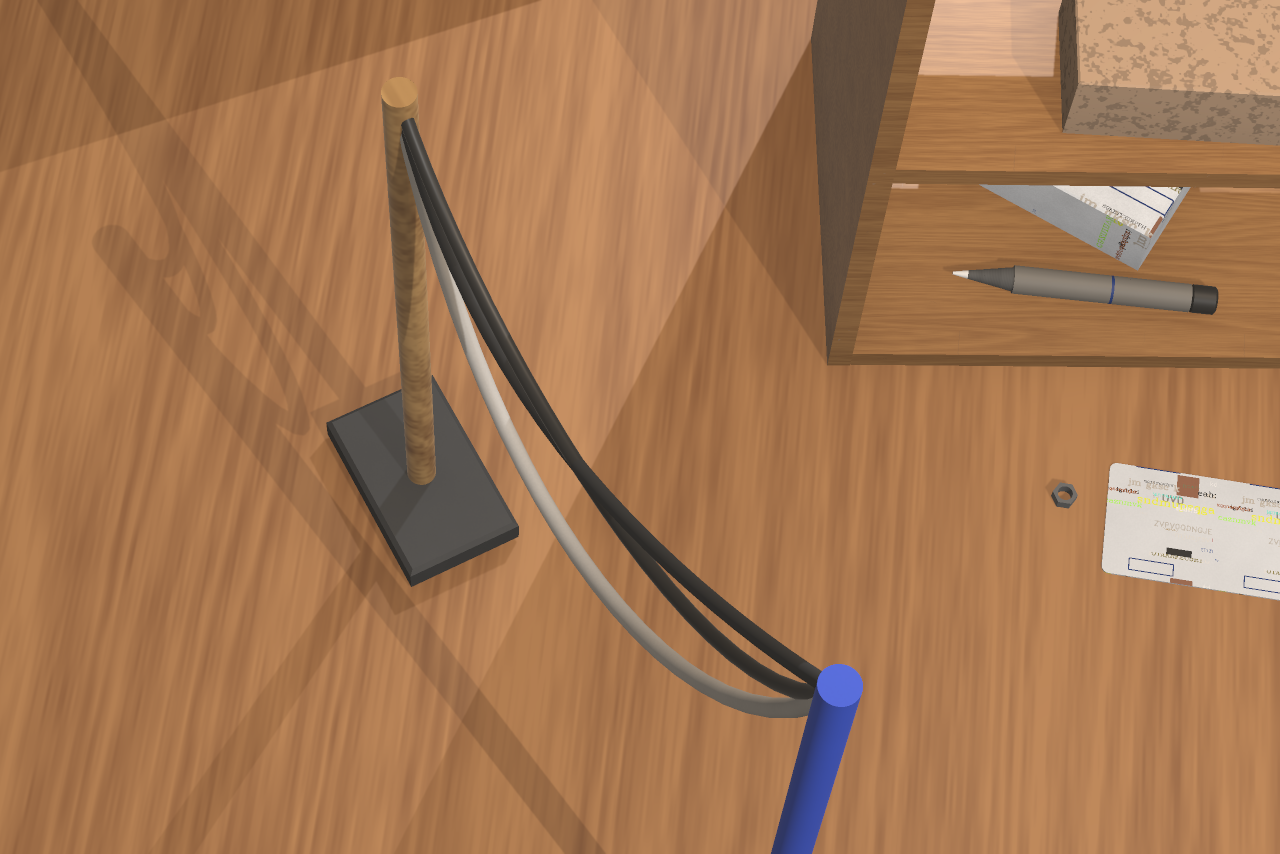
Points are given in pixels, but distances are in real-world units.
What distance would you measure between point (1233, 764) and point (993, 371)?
0.207 meters

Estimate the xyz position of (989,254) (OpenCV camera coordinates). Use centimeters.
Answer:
(15.9, -7.9, 127.1)

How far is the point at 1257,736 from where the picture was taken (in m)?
1.181

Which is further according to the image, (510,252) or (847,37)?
(510,252)

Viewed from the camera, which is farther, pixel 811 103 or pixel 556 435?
pixel 811 103

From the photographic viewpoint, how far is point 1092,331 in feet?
4.118

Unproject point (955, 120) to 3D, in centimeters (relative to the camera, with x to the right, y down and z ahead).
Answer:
(12.7, -12.3, 112.0)

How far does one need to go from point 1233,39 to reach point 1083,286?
18.0cm

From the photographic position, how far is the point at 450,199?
1.284 meters

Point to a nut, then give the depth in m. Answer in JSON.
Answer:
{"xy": [1067, 489], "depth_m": 1.227}

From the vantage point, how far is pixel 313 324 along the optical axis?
4.104 feet

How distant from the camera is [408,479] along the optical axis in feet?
3.941

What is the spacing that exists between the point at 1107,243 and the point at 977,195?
64 mm

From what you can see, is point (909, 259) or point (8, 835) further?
point (909, 259)

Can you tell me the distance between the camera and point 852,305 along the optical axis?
1.204 m

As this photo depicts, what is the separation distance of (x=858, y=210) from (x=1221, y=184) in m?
0.146

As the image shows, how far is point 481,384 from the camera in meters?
1.009

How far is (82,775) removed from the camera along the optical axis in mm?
1150
